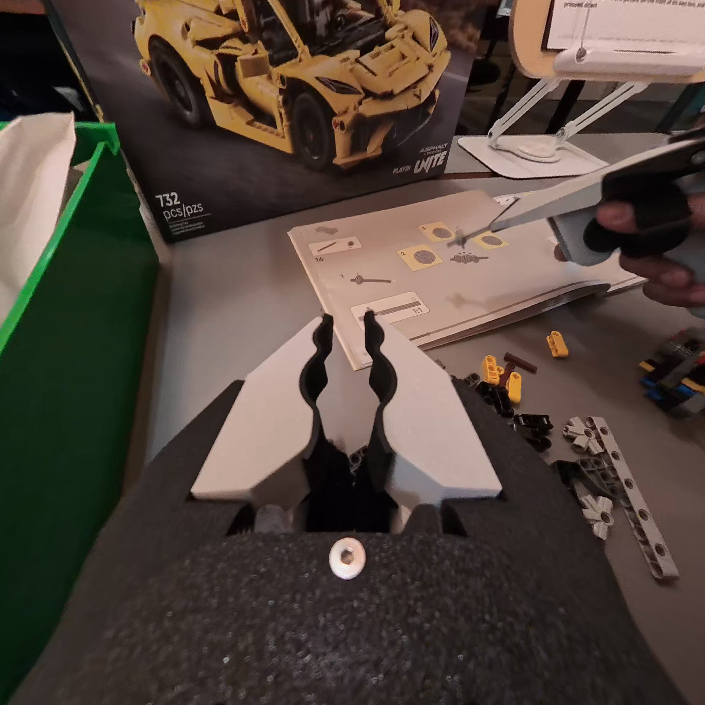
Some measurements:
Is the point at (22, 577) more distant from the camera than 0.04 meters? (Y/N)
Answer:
Y.
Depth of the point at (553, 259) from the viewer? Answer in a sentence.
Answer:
The camera sees the point at (553, 259) at a depth of 0.294 meters.
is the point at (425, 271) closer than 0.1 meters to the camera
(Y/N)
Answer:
N.
